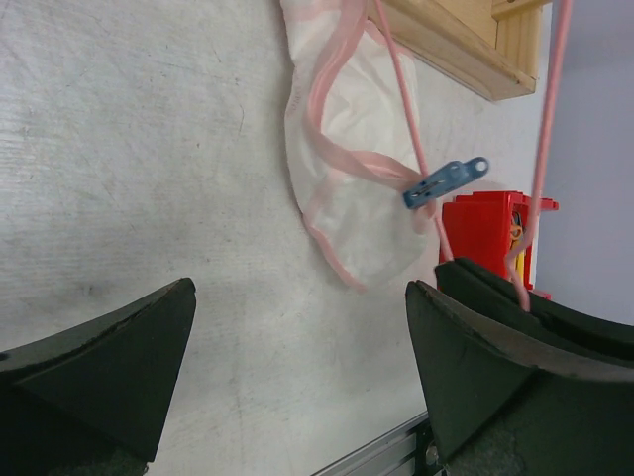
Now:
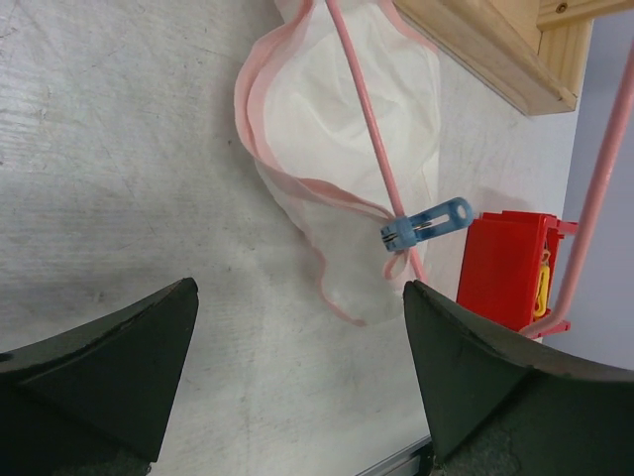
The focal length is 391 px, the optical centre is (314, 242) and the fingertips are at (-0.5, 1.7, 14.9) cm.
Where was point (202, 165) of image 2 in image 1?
[174, 166]
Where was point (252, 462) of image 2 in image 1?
[246, 440]
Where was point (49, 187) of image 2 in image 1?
[36, 194]
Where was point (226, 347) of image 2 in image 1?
[210, 332]
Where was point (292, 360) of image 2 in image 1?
[277, 343]
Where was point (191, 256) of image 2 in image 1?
[171, 249]
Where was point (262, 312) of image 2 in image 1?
[243, 299]
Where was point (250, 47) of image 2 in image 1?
[210, 58]
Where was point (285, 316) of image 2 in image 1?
[267, 302]
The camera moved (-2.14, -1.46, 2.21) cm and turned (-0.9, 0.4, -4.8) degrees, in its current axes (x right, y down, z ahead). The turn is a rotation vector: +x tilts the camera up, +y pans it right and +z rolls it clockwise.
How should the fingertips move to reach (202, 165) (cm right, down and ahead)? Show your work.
Same point in image 1: (174, 166)
Lens distortion: small
With the camera's turn undone = (174, 166) rotated by (0.9, -0.4, 4.8) degrees = (178, 148)
Disparity in x = 178 - 202 = -24 px
Pixels from centre = 178 - 314 = -136 px
Depth = (focal length * move right - pixels from centre * move ahead) / disparity = (391 * (-2.14) - (-136) * 2.21) / (-24) = (-836.74 - (-300.56)) / (-24) = -536.18 / (-24) = 22.3 cm
Right of the camera = (x - centre x) * depth / focal length = (202 - 314) * 22.3 / 391 = -6.4 cm
Down from the camera = (y - centre y) * depth / focal length = (165 - 242) * 22.3 / 391 = -4.4 cm
Offset = (right, down, depth) - fingertips = (-6.4, -4.4, 22.3) - (-0.5, 1.7, 14.9) = (-5.9, -6.1, 7.4) cm
Between the fingers? no
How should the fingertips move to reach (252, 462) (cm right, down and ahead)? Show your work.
Same point in image 1: (246, 440)
Lens distortion: small
With the camera's turn undone = (246, 440) rotated by (0.9, -0.4, 4.8) degrees = (228, 426)
Disparity in y = 426 - 462 = -36 px
Pixels from centre = 426 - 242 = 184 px
Depth = (focal length * move down - pixels from centre * move ahead) / disparity = (391 * (-1.46) - 184 * 2.21) / (-36) = (-570.86 - 406.64) / (-36) = -977.5 / (-36) = 27.2 cm
Right of the camera: about -4.4 cm
Down from the camera: about 15.5 cm
Offset = (right, down, depth) - fingertips = (-4.4, 15.5, 27.2) - (-0.5, 1.7, 14.9) = (-3.9, 13.8, 12.3) cm
Between the fingers? no
